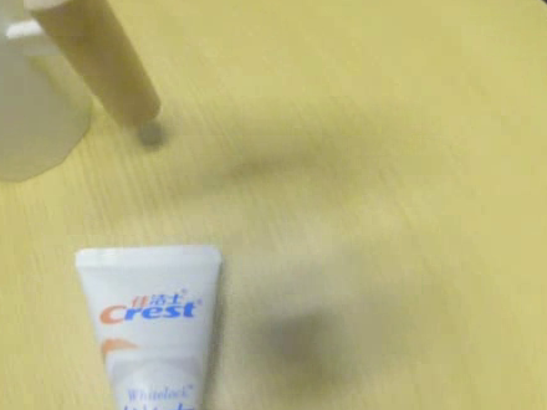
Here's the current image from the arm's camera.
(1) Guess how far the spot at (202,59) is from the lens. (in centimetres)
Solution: The depth is 16.2 cm.
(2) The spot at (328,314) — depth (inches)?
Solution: The camera is 5.0 in from the spot at (328,314).
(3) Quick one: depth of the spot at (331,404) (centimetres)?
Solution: About 11.6 cm.
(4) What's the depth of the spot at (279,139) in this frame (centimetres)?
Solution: I'd say 15.0 cm.
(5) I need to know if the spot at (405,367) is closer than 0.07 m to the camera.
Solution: No.
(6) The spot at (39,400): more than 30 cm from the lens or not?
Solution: No.
